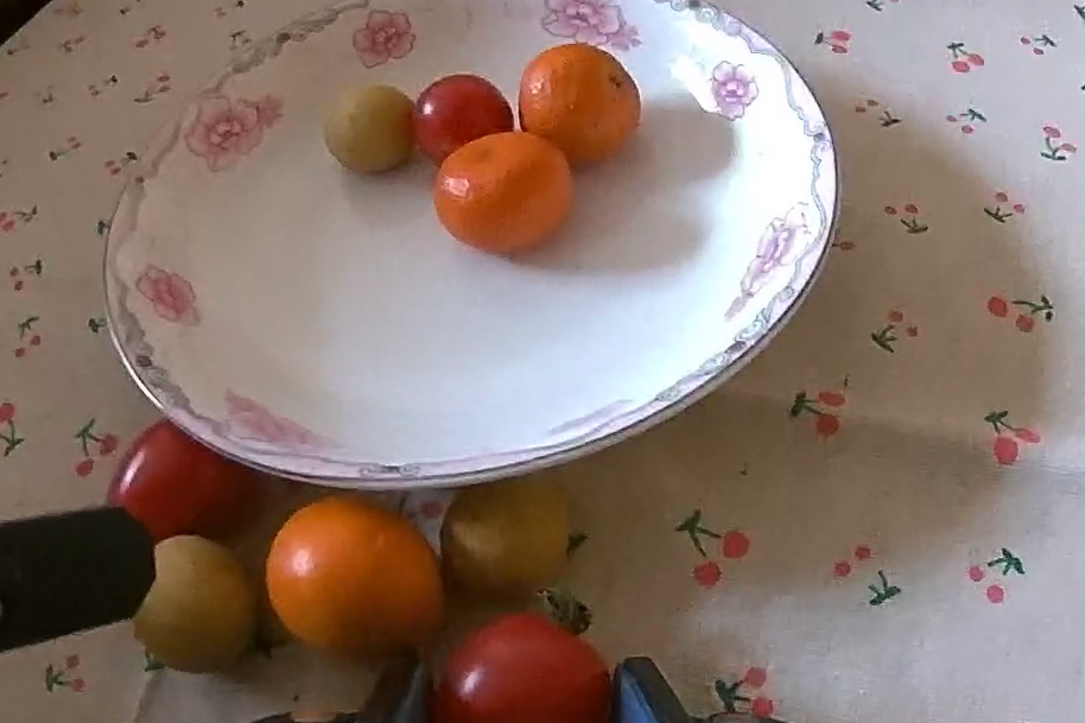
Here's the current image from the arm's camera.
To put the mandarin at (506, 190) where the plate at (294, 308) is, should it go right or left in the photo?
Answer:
left
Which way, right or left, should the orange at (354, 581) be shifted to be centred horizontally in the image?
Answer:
right
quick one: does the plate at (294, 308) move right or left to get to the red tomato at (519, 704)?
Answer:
right
